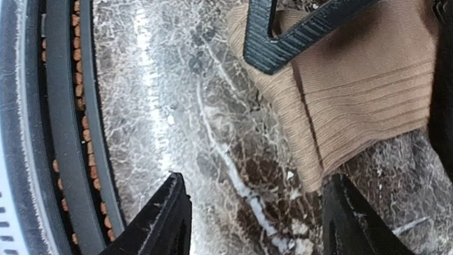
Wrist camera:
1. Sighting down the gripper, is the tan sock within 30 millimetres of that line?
no
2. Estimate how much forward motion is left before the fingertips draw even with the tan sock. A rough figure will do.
about 70 millimetres
